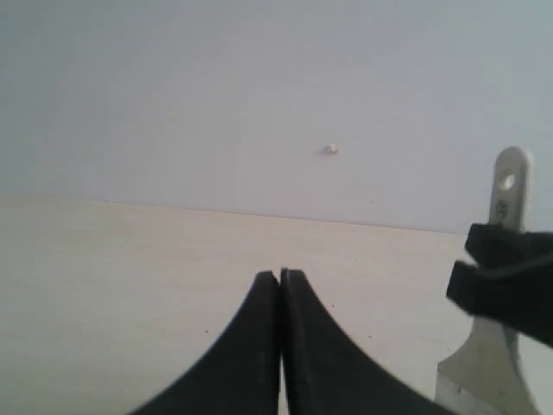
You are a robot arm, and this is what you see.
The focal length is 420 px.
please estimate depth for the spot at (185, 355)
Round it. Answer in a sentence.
The distance between the lens and the spot at (185, 355) is 16 inches.
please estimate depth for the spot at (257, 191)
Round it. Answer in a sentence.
The distance between the lens and the spot at (257, 191) is 27 inches.
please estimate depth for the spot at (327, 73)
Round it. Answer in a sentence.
The distance between the lens and the spot at (327, 73) is 24 inches.
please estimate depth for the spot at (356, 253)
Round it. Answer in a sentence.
The distance between the lens and the spot at (356, 253) is 25 inches.
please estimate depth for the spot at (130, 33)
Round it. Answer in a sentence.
The distance between the lens and the spot at (130, 33) is 22 inches.
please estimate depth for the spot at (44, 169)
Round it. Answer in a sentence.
The distance between the lens and the spot at (44, 169) is 25 inches.
